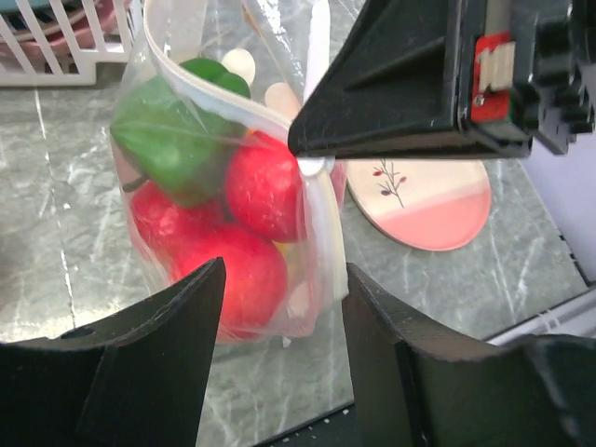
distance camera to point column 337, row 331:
372 millimetres.
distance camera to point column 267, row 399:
331 millimetres.
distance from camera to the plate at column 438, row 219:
449 millimetres.
